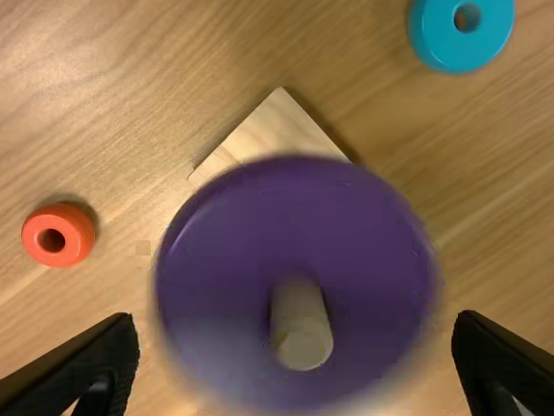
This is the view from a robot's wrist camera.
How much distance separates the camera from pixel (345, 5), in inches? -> 9.1in
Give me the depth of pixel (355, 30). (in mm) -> 235mm
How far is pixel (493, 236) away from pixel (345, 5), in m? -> 0.201m
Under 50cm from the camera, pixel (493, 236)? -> yes
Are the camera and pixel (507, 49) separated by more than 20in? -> no
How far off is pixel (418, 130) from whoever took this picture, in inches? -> 10.0in
